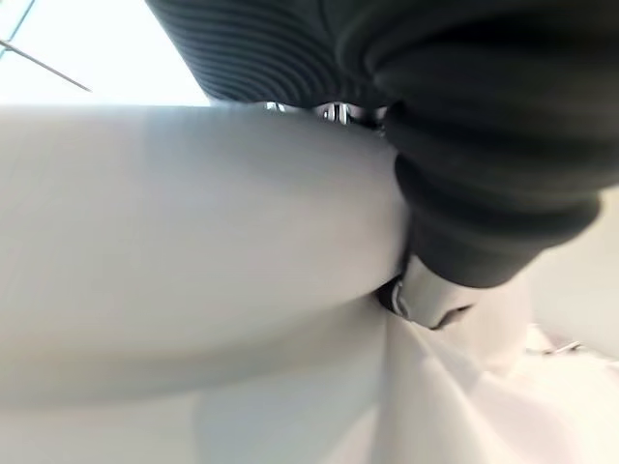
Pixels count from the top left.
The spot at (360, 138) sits 4.3 inches from the camera.
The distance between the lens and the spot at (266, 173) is 3.9 inches.
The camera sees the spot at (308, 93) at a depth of 3.3 inches.
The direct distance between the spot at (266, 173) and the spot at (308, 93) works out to 1.1 inches.
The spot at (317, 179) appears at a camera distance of 4.1 inches.
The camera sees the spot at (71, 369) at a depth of 4.1 inches.
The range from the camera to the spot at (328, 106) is 4.0 inches.
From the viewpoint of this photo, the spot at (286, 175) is 4.0 inches away.
